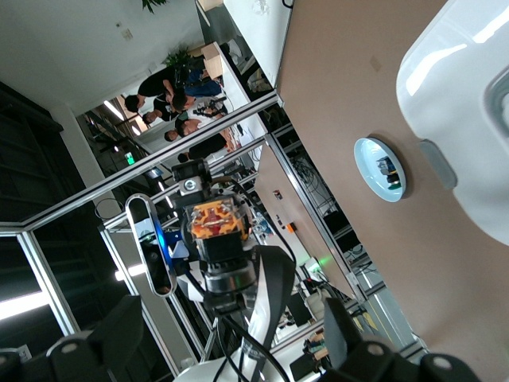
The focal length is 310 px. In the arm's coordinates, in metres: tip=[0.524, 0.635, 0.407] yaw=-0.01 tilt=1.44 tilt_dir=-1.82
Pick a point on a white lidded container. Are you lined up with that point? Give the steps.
White lidded container: pixel (469, 120)
Going straight down, the gripper lands: right of the picture
Gap right in the picture ≈ -0.023 m
Gap up in the picture ≈ -0.099 m
Picture right, in the arm's axes = (cos(yaw), sin(yaw)) = (cos(-0.01), sin(-0.01)) = (1.000, -0.010)
Picture up, in the arm's axes = (-sin(yaw), cos(yaw)) = (0.010, 1.000)
Move = gap right × picture right + gap up × picture up = -0.023 × (1.000, -0.010) + (-0.099) × (0.010, 1.000) = (-0.024, -0.099) m
Goal = tip + move = (0.524, 0.635) + (-0.024, -0.099) = (0.500, 0.536) m
Length of the move = √((-0.024)² + (-0.099)²) = 0.102 m
Lined up (within 0.02 m)? 0.102 ≥ 0.02, so no
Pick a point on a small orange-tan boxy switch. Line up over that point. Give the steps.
Small orange-tan boxy switch: pixel (215, 220)
Going straight down, the gripper lands: right of the picture
Gap right in the picture ≈ -0.054 m
Gap up in the picture ≈ -0.072 m
Picture right, in the arm's axes = (cos(yaw), sin(yaw)) = (cos(-0.01), sin(-0.01)) = (1.000, -0.010)
Picture up, in the arm's axes = (-sin(yaw), cos(yaw)) = (0.010, 1.000)
Move = gap right × picture right + gap up × picture up = -0.054 × (1.000, -0.010) + (-0.072) × (0.010, 1.000) = (-0.055, -0.071) m
Goal = tip + move = (0.524, 0.635) + (-0.055, -0.071) = (0.469, 0.564) m
Length of the move = √((-0.055)² + (-0.071)²) = 0.090 m
Lined up before the move (within 0.02 m)? 0.090 ≥ 0.02, so no
